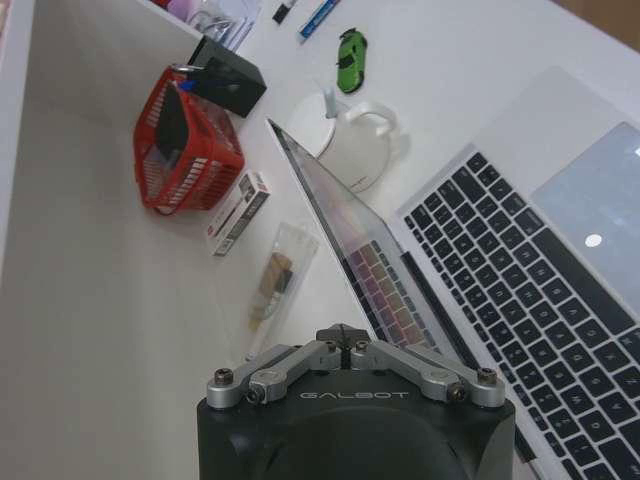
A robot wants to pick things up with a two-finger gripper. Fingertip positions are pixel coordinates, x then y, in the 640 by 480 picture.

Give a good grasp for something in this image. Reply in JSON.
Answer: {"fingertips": [[335, 72], [373, 47]]}

